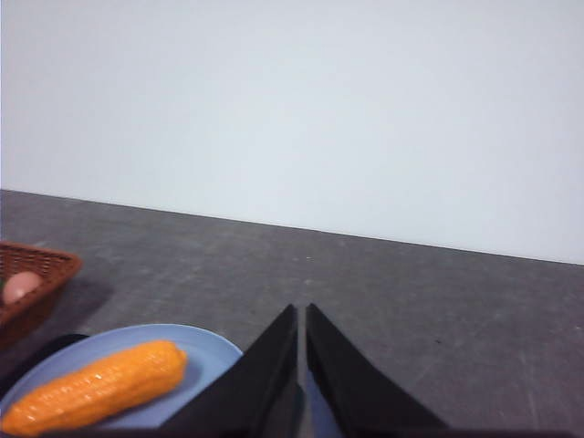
Operator: How far away does the corn @ 96,385 sit from the point where this was shot? Tell me briefly.
Robot: It's 32.6 cm away.
Operator: Compute the depth of pixel 64,129 in camera coordinates. Tell me briefly.
Robot: Approximately 78.9 cm.
Operator: The plate @ 196,339 — depth? Tell me briefly.
Robot: It's 42.3 cm away.
Operator: When you look at this photo, can you tell me which of the two, pixel 507,390 or pixel 207,418, is positioned farther away from the camera that took it? Tell me briefly.
Robot: It would be pixel 507,390.
Operator: Can you tell how far pixel 217,205 is from the camera? Tell me briefly.
Robot: It's about 78.9 cm away.
Operator: Please report the distance between the lens and pixel 404,380. Tell me briefly.
Robot: It's roughly 42.4 cm from the lens.
Operator: In this image, which is closer: pixel 348,105 or pixel 232,369? Tell me briefly.
Robot: Pixel 232,369 is closest.
